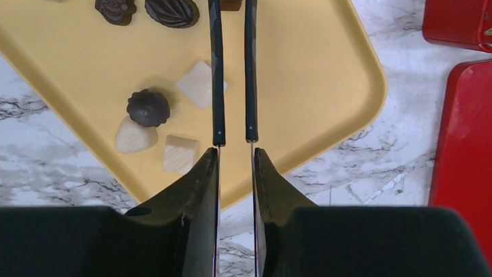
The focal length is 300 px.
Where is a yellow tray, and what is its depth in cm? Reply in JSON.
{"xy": [86, 60], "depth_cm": 21.4}
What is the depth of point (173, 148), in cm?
22.6
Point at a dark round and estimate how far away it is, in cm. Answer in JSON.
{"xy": [147, 109], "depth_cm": 20.7}
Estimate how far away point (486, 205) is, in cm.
28.6
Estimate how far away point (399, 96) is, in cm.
24.4
